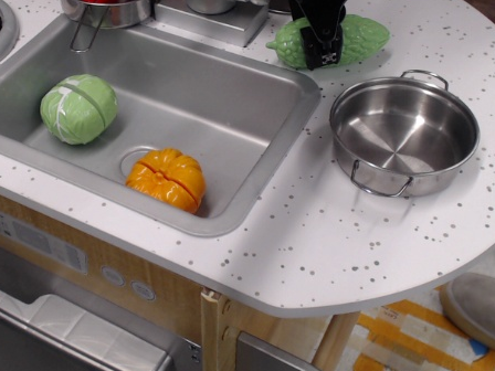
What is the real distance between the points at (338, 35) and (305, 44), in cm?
2.4
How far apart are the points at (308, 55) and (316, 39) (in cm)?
2.0
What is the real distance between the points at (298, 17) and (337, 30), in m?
0.08
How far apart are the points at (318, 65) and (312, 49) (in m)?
0.04
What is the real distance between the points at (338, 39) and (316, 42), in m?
0.02
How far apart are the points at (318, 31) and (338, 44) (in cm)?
3.2
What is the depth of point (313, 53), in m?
0.50
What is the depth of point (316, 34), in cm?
48.6
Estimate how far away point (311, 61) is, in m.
0.51
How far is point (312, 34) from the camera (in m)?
0.49
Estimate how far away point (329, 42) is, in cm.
47.6
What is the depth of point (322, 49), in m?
0.49
